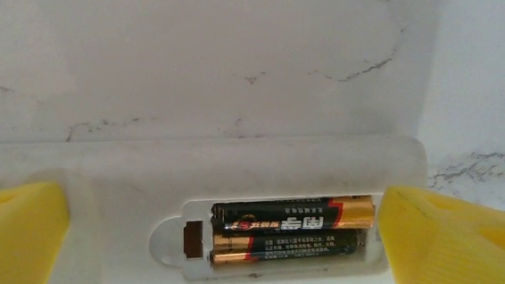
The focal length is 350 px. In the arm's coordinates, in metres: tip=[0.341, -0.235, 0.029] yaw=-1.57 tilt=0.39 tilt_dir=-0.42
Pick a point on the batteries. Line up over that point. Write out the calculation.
Batteries: at (291, 218)
Spot straight below the gripper: (221, 202)
Error right in the image ≈ 0.020 m
Error up in the image ≈ -0.005 m
Image right, in the arm's axes = (cos(yaw), sin(yaw)) = (cos(-1.57), sin(-1.57)) = (0.001, -1.000)
Image up, in the arm's axes = (-sin(yaw), cos(yaw)) = (1.000, 0.001)
Move = error right · image right + error up · image up = 0.020 · (0.001, -1.000) + (-0.005) · (1.000, 0.001) = (-0.005, -0.020) m
New position = tip + move = (0.341, -0.235) + (-0.005, -0.020) = (0.336, -0.255) m
Length of the move = √((-0.005)² + (-0.020)²) = 0.021 m
Lined up to begin with (within 0.02 m)? 0.021 ≥ 0.02, so no
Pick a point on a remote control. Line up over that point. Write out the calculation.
Remote control: at (113, 184)
Spot straight below the gripper: (221, 202)
Error right in the image ≈ -0.028 m
Error up in the image ≈ 0.008 m
Image right, in the arm's axes = (cos(yaw), sin(yaw)) = (cos(-1.57), sin(-1.57)) = (0.001, -1.000)
Image up, in the arm's axes = (-sin(yaw), cos(yaw)) = (1.000, 0.001)
Move = error right · image right + error up · image up = -0.028 · (0.001, -1.000) + 0.008 · (1.000, 0.001) = (0.008, 0.028) m
New position = tip + move = (0.341, -0.235) + (0.008, 0.028) = (0.349, -0.207) m
Length of the move = √(0.008² + 0.028²) = 0.029 m
Lined up to begin with (within 0.02 m)? 0.029 ≥ 0.02, so no
